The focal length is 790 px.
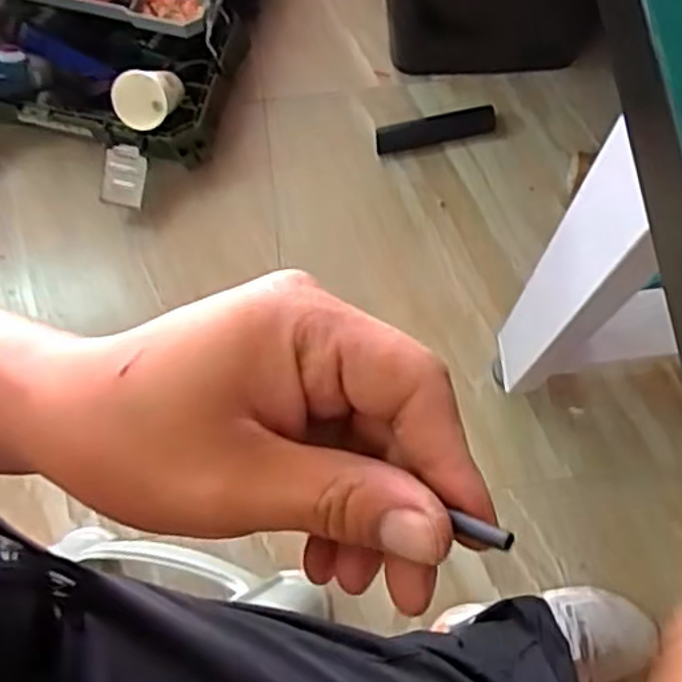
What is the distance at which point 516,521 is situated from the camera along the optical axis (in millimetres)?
1027

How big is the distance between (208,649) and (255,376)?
0.321m

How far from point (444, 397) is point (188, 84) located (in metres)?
0.970

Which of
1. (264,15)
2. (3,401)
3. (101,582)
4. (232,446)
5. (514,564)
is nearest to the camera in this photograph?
(232,446)

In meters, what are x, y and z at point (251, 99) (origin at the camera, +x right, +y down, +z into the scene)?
(-0.137, -0.376, 1.227)

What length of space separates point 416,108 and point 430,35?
110 mm

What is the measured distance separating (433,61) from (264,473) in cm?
109.1

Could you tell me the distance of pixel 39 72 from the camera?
1066 millimetres

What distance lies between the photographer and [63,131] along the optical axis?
115.1 cm

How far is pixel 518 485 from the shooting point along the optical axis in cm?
103.5

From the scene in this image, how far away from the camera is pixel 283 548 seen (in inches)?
41.18

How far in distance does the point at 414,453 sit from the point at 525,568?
34.56 inches

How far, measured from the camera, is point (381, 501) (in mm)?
191

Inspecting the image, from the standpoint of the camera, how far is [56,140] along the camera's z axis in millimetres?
1156

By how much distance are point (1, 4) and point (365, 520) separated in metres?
1.181

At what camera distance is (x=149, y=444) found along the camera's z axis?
0.201 m

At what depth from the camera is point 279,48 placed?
1.244 metres

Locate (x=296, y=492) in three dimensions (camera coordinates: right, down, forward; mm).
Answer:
(-10, 37, 196)

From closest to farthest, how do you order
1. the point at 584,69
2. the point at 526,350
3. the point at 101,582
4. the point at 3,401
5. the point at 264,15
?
the point at 3,401
the point at 101,582
the point at 526,350
the point at 584,69
the point at 264,15

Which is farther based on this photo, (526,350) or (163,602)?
(526,350)

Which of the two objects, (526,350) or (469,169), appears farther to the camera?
(469,169)

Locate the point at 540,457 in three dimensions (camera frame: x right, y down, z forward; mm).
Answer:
(265, 154, 1029)

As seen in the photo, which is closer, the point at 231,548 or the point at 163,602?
the point at 163,602
